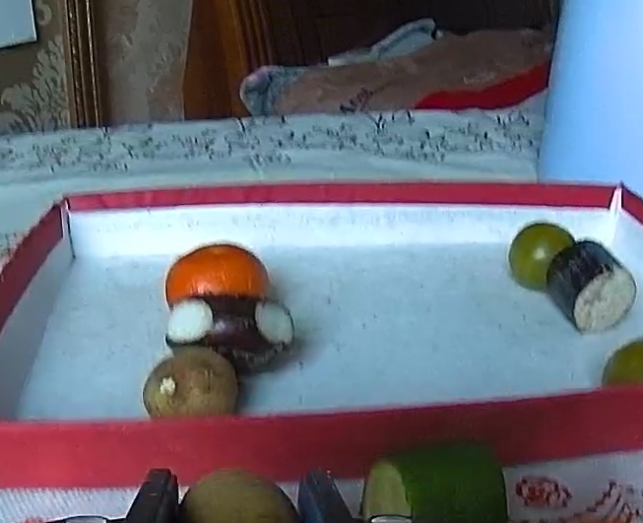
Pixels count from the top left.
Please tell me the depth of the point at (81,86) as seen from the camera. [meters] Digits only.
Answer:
1.066
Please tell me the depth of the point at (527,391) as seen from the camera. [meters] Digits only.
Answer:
0.274
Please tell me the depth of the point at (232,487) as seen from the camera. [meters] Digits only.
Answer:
0.136
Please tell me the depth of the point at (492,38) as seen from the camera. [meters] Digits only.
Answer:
1.734
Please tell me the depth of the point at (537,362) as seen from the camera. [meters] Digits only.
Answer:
0.291
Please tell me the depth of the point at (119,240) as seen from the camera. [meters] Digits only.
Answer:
0.373
